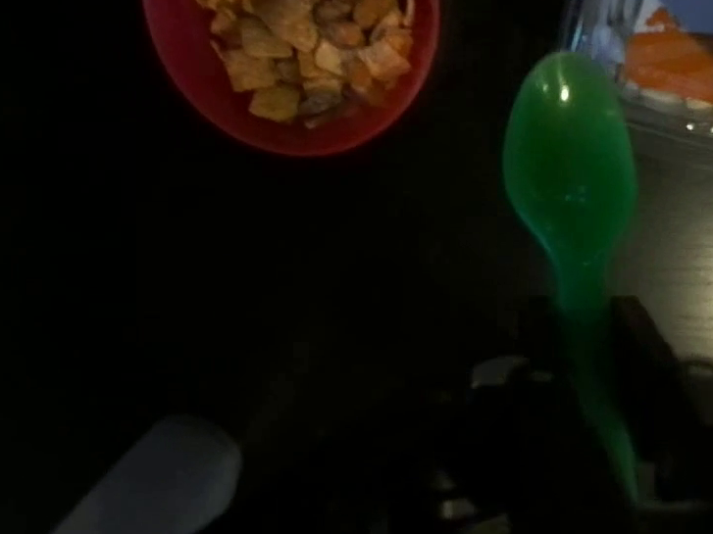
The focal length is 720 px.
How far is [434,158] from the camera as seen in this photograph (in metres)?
0.354

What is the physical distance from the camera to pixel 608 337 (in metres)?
0.152

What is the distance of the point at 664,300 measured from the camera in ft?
1.178

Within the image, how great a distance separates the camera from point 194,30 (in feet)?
1.030

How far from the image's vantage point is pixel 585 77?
14.7 cm

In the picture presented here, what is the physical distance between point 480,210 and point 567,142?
213mm

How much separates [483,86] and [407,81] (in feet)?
0.175

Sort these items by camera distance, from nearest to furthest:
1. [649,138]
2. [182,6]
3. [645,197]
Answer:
[649,138], [182,6], [645,197]

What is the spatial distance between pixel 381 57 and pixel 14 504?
1.259ft

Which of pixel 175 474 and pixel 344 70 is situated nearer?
pixel 344 70

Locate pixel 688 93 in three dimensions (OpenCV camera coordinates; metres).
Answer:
(0.125, -0.066, 0.256)

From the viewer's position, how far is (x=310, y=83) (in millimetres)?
323

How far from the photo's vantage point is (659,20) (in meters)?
0.249

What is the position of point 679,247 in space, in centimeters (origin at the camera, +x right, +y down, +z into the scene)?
(16.3, -1.0, 34.6)

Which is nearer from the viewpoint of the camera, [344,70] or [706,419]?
[706,419]

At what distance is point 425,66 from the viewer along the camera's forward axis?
289mm

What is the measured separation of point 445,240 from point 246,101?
11.9 centimetres

